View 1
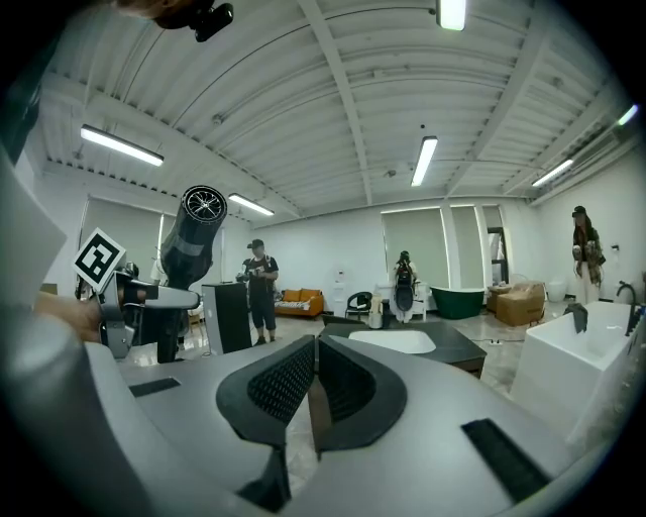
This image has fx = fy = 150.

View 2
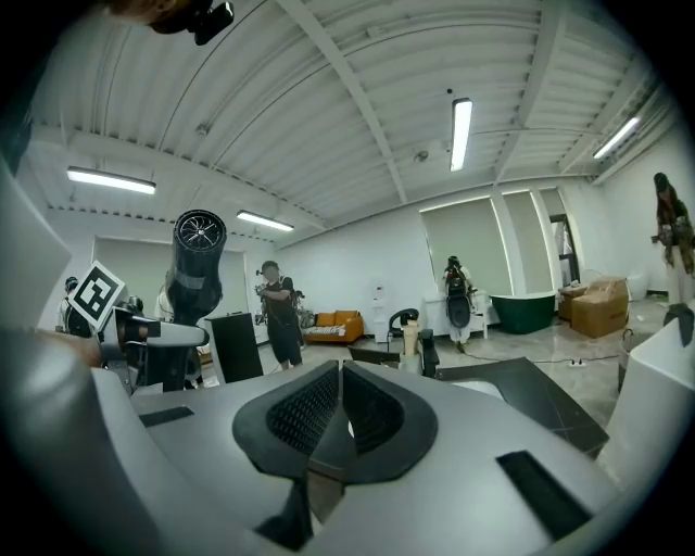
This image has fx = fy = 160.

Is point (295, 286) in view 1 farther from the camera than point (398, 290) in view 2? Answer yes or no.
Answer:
yes
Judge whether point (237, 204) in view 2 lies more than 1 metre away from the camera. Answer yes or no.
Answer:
yes
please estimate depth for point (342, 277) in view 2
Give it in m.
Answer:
3.61
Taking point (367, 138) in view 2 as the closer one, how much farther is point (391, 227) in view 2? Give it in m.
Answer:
1.66
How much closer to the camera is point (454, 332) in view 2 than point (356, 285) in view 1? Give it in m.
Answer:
1.33
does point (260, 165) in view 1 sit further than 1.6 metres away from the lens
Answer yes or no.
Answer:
yes
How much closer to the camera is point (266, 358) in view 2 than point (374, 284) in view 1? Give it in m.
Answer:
0.62
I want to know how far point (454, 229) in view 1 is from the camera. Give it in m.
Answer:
2.86
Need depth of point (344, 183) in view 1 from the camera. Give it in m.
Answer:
2.75
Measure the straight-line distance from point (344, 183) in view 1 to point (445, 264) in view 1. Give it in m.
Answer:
2.92
